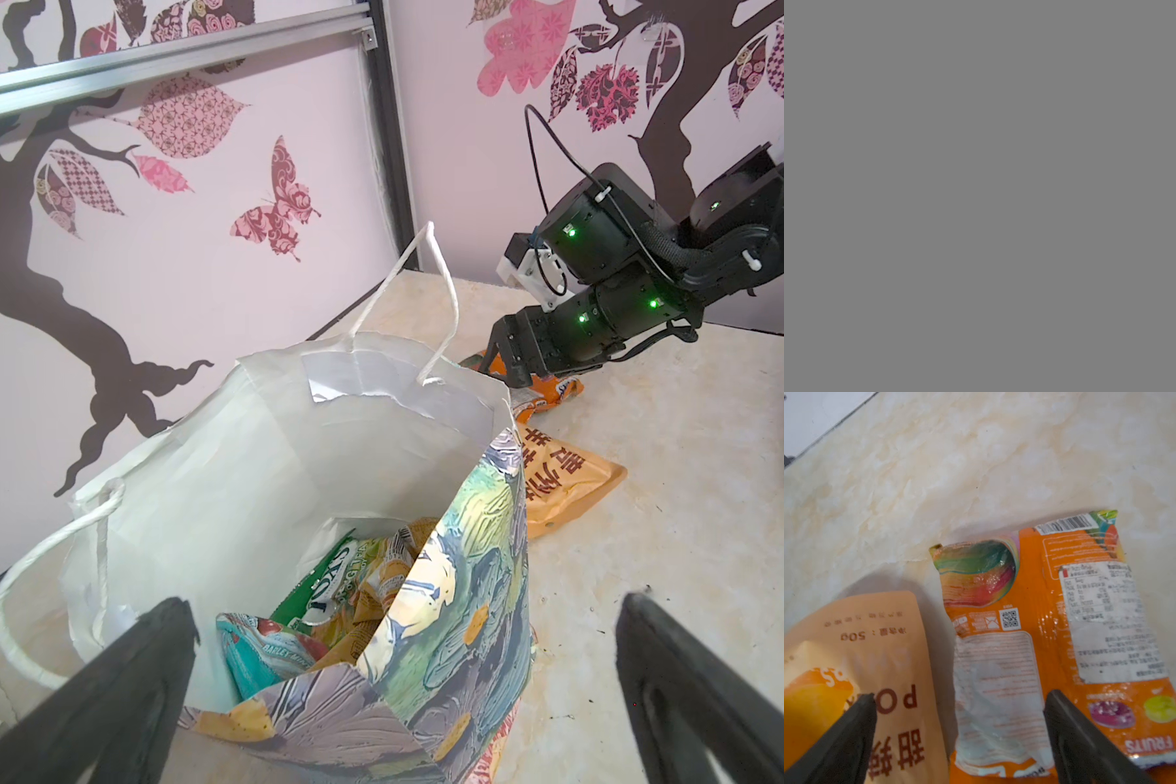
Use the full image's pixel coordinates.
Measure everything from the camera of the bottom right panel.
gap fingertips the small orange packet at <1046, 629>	62 millimetres
